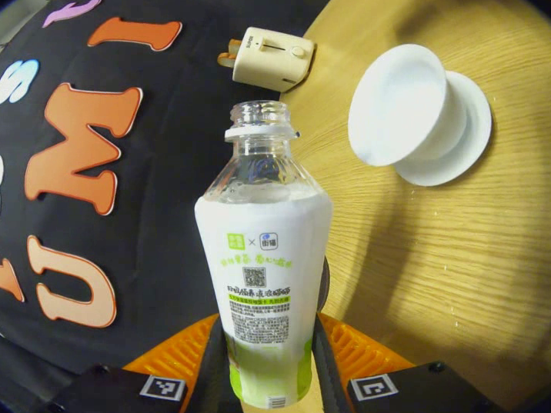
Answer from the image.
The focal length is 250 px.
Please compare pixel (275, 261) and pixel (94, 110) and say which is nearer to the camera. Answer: pixel (275, 261)
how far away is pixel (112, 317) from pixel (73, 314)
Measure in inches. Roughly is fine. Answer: around 5 in
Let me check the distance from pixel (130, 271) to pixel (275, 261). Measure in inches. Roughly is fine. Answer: around 23 in
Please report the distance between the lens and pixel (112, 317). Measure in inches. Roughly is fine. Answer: around 19 in
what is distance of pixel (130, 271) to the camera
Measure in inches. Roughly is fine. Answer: around 20 in
